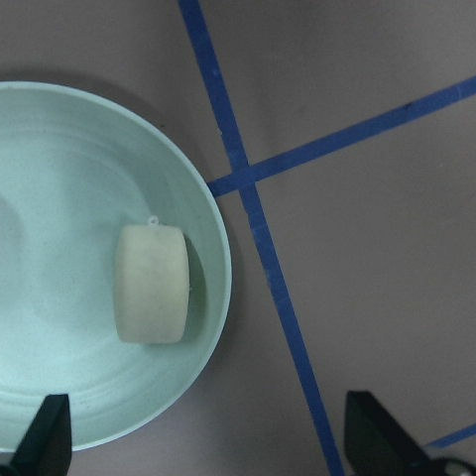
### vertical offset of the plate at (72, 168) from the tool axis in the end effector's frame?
8.6 centimeters up.

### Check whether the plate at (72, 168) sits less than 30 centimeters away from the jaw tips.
Yes.

